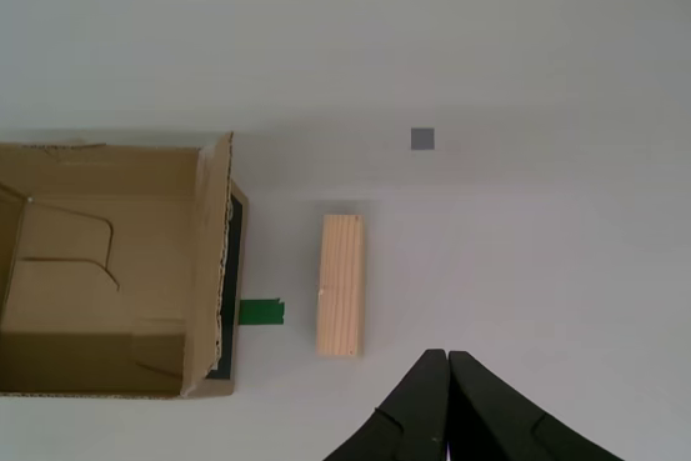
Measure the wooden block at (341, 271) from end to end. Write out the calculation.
True size ≈ 12.4 cm
Endpoints: (341, 215), (341, 356)
Apparent size = 356 − 215 = 141 px
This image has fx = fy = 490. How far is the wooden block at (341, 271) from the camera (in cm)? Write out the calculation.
Distance = focal length × true size / apparent size = 490 × 12.4 / 141 = 43.1 cm
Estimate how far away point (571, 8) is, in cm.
55.0
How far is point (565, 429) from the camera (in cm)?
6.8
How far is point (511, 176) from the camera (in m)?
0.506
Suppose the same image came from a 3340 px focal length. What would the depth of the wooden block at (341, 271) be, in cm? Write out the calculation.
Distance = focal length × true size / apparent size = 3340 × 12.4 / 141 = 293.7 cm
